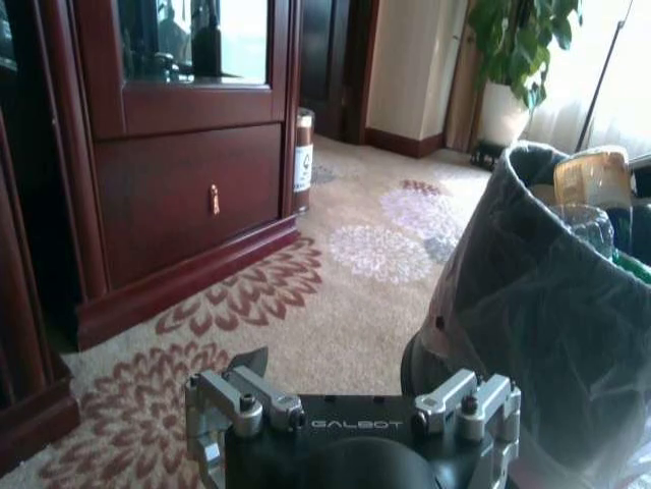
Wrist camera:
[INFO] estimated depth of pixel column 146, row 404: 0.5 meters
[INFO] pixel column 405, row 75 camera range: 2.2 meters
[INFO] distance camera to pixel column 390, row 104: 2.3 meters
[INFO] pixel column 303, row 193 range from camera: 1.2 meters
[INFO] pixel column 303, row 193 to pixel column 390, row 104 dist: 1.3 meters
[INFO] true distance pixel column 630, row 105 to pixel column 146, row 404: 3.2 meters
